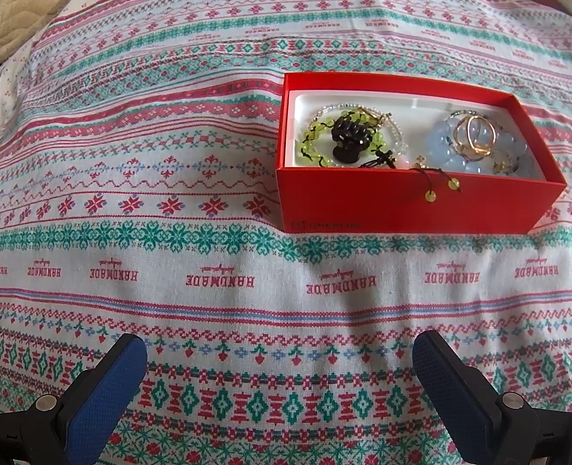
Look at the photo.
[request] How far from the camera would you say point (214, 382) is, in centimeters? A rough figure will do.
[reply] 15 centimeters
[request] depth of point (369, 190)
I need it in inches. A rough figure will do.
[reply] 6 inches
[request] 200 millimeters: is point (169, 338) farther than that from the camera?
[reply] No
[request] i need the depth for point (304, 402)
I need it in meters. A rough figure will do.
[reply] 0.14 meters
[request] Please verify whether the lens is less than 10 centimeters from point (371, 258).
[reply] No
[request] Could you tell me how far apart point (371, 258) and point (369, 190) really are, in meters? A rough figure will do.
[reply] 0.04 meters
